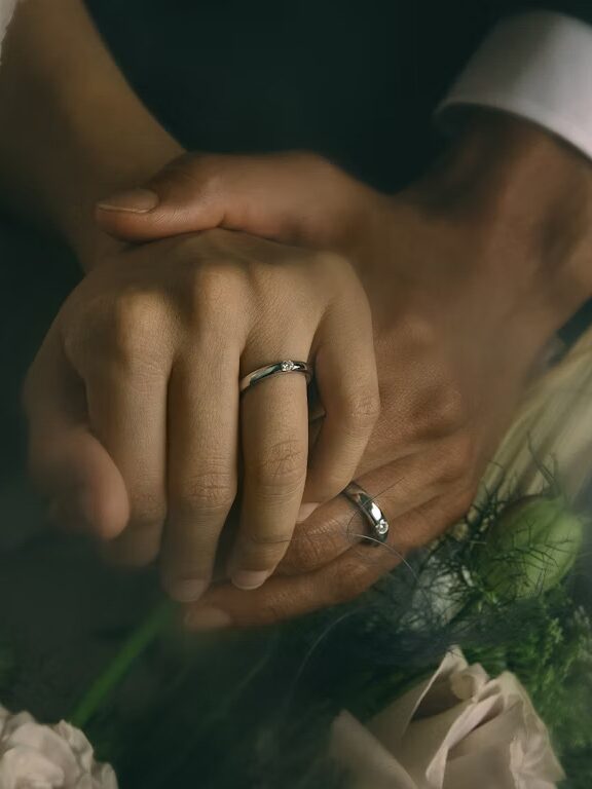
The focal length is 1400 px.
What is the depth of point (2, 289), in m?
0.370
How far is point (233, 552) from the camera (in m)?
0.378
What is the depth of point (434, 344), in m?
0.406
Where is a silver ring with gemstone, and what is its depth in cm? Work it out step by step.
Position in the image: (274, 371)
Edge pixels: (239, 382), (309, 365)
Size in pixels = √((309 − 239)² + (382 − 365)²) = 72 px
True size ≈ 1.9 cm
Depth = focal length × true size ÷ size in pixels = 1400 × 1.9 ÷ 72 = 36.9 cm
